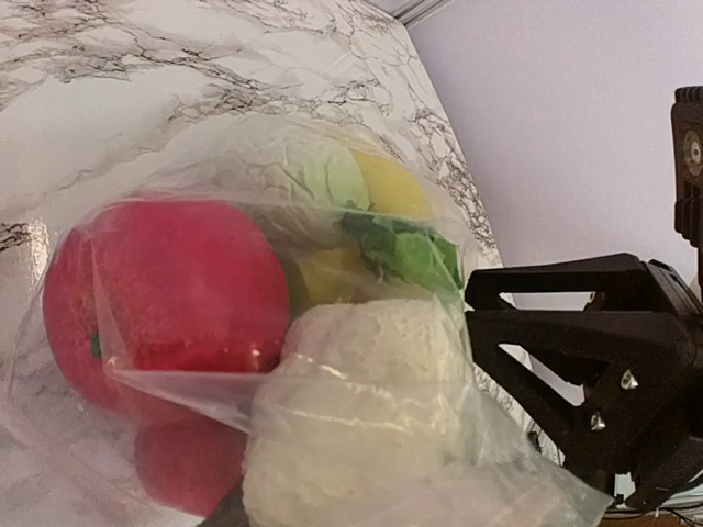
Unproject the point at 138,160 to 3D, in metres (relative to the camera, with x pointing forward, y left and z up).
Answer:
(0.188, 0.130, 0.066)

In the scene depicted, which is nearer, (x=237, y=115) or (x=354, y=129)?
(x=237, y=115)

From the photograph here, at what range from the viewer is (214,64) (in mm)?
244

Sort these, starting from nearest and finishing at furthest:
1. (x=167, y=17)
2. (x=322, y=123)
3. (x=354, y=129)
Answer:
(x=167, y=17)
(x=322, y=123)
(x=354, y=129)

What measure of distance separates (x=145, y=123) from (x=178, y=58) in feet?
0.23

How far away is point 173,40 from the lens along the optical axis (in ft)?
0.72

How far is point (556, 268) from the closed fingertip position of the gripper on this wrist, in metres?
0.11

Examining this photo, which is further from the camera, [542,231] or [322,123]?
[542,231]

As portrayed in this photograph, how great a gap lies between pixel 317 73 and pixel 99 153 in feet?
0.78

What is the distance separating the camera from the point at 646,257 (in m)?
0.44

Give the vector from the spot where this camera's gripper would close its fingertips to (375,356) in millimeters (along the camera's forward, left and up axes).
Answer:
(10, -4, 29)

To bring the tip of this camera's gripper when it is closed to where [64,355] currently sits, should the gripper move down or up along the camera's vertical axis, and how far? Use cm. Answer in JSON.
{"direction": "up", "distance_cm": 2.1}

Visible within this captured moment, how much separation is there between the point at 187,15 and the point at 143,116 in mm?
118

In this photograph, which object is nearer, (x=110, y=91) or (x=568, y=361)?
(x=568, y=361)

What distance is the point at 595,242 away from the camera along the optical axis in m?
0.49

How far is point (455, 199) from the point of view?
19.00 inches

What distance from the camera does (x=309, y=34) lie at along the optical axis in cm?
34.3

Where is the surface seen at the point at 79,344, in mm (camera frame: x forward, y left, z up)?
(109, 103, -27)

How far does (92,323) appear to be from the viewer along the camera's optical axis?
0.11m

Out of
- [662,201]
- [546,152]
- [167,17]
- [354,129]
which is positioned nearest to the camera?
[167,17]

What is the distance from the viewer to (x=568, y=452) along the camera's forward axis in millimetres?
114

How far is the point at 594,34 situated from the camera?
40.8 centimetres

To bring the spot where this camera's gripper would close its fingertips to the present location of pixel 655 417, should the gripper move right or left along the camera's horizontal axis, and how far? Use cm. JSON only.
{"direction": "right", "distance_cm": 9.9}

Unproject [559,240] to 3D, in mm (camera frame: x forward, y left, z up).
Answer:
(523, -316, 47)

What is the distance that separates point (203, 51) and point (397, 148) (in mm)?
236

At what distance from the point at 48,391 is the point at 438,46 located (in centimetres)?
70.2

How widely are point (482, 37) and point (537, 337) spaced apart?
0.60 meters
